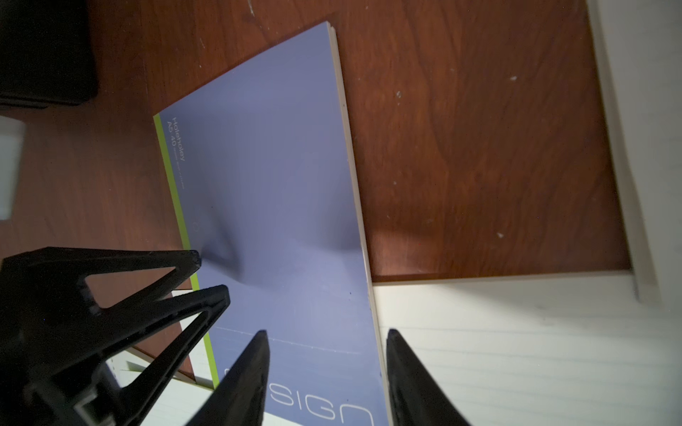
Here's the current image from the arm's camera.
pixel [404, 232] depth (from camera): 12.0 centimetres
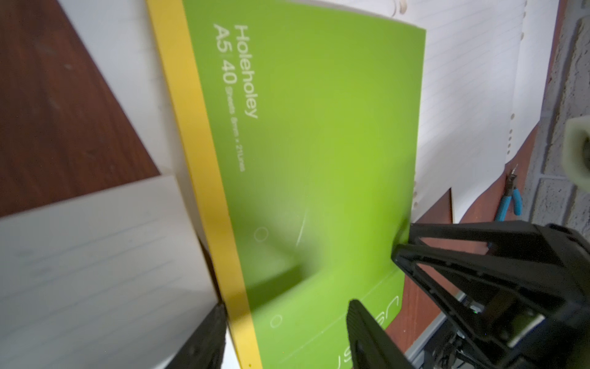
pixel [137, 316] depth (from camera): 8.2 centimetres
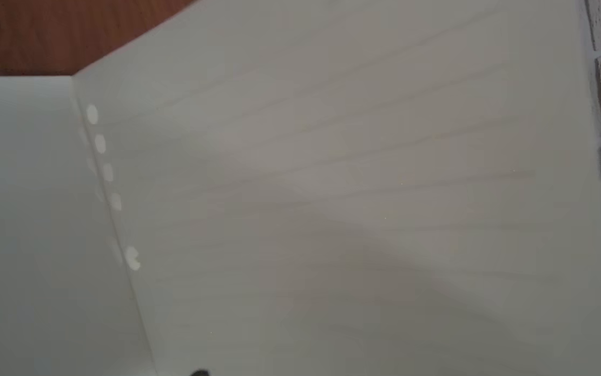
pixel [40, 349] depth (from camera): 13.4 centimetres
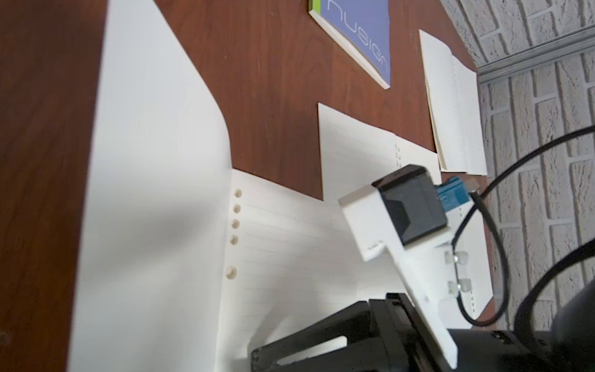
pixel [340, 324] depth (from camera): 20.1 centimetres
